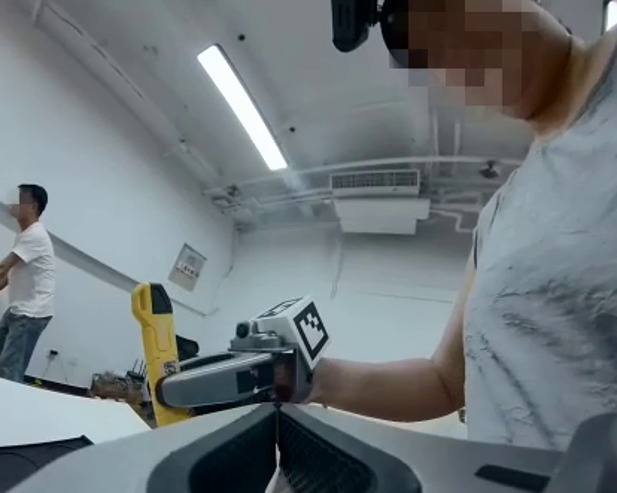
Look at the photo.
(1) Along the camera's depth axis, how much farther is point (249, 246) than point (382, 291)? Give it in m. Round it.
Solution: by 0.9 m
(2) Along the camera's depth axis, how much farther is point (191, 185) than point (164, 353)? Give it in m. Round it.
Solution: by 2.5 m
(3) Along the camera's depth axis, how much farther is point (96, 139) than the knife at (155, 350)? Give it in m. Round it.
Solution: by 1.4 m
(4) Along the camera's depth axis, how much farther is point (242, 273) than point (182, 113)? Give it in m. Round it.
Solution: by 1.0 m
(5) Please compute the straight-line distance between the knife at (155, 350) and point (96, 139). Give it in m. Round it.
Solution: approx 2.6 m
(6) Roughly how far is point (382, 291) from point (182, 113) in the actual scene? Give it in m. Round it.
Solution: Roughly 2.8 m in a straight line.
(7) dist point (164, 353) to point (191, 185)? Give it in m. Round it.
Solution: About 2.9 m.
